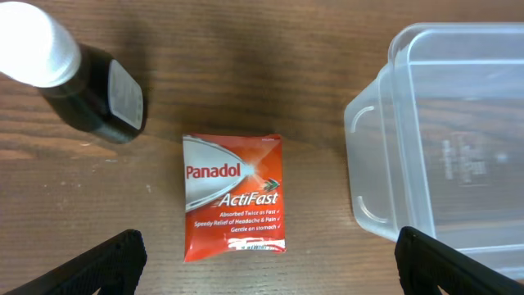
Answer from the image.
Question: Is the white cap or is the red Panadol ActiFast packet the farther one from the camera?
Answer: The red Panadol ActiFast packet

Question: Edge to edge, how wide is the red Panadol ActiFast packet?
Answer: ~65 millimeters

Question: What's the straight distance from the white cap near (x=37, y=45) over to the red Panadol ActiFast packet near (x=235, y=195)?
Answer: ~125 millimeters

